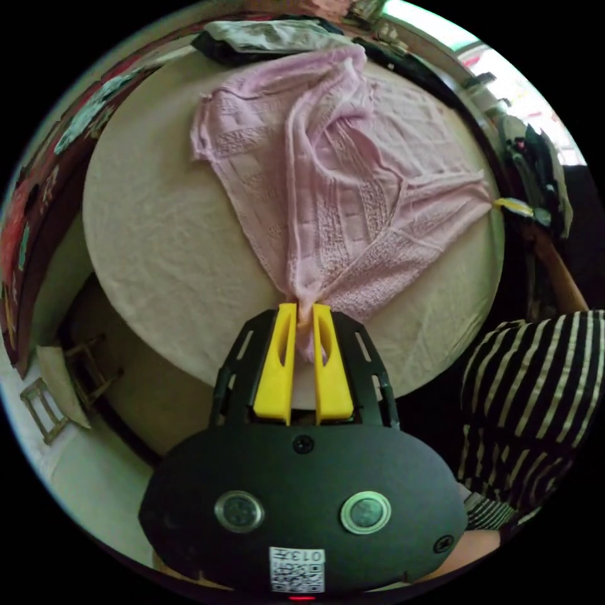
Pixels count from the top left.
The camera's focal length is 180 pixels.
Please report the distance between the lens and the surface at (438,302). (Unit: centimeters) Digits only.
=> 23.1
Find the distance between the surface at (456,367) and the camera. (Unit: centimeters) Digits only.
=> 27.0
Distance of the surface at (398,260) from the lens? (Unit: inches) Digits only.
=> 7.9
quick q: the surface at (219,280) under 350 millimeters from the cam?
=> Yep
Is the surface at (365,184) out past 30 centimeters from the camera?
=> Nope
